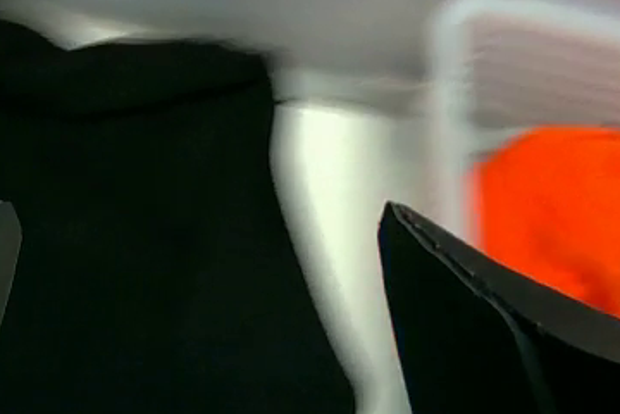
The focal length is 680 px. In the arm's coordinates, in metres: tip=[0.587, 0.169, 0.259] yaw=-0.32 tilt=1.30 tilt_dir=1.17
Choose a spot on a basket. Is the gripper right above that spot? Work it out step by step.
Basket: at (519, 64)
Where the gripper would land: (103, 338)
Error right in the image ≈ 0.229 m
Error up in the image ≈ 0.159 m
Image right, in the arm's axes = (cos(yaw), sin(yaw)) = (cos(-0.32), sin(-0.32)) = (0.949, -0.315)
Image up, in the arm's axes = (-sin(yaw), cos(yaw)) = (0.315, 0.949)
Move = error right * image right + error up * image up = 0.229 * (0.949, -0.315) + 0.159 * (0.315, 0.949) = (0.267, 0.079) m
Goal = tip + move = (0.587, 0.169) + (0.267, 0.079) = (0.854, 0.248) m
Length of the move = sqrt(0.267^2 + 0.079^2) = 0.278 m
Lined up (within 0.02 m)? 0.278 >= 0.02, so no
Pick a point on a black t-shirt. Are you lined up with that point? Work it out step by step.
Black t-shirt: at (162, 345)
Where the gripper would land: (103, 338)
Error right in the image ≈ 0.032 m
Error up in the image ≈ -0.002 m
Image right, in the arm's axes = (cos(yaw), sin(yaw)) = (cos(-0.32), sin(-0.32)) = (0.949, -0.315)
Image up, in the arm's axes = (-sin(yaw), cos(yaw)) = (0.315, 0.949)
Move = error right * image right + error up * image up = 0.032 * (0.949, -0.315) + (-0.002) * (0.315, 0.949) = (0.030, -0.012) m
Goal = tip + move = (0.587, 0.169) + (0.030, -0.012) = (0.617, 0.157) m
Length of the move = sqrt(0.030^2 + (-0.012)^2) = 0.032 m
Lined up (within 0.02 m)? 0.032 >= 0.02, so no
